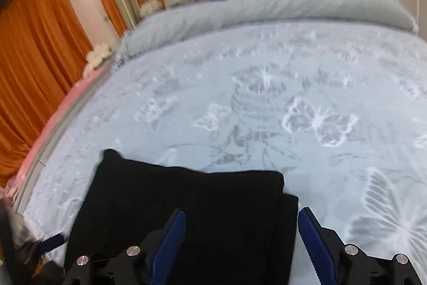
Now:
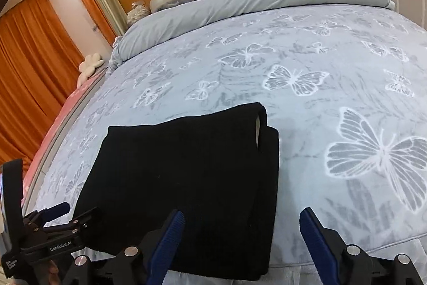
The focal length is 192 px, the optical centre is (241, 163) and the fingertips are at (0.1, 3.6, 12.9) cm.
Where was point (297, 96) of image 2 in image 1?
[322, 146]
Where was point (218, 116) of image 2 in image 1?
[229, 176]
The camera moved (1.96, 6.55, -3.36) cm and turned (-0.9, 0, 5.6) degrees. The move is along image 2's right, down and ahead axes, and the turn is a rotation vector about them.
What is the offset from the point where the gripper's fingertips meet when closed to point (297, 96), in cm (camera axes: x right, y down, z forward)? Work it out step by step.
Same point in image 1: (322, 146)
Lens distortion: too large to triangulate
Estimated depth ≈ 27.3 cm
Right of the camera ≈ 8.5 cm
Down from the camera ≈ -10.2 cm
Offset = (right, down, depth) − fingertips = (8.5, -10.2, 27.3) − (0.1, 3.6, 12.9) = (8.4, -13.8, 14.4) cm
Between the fingers? no
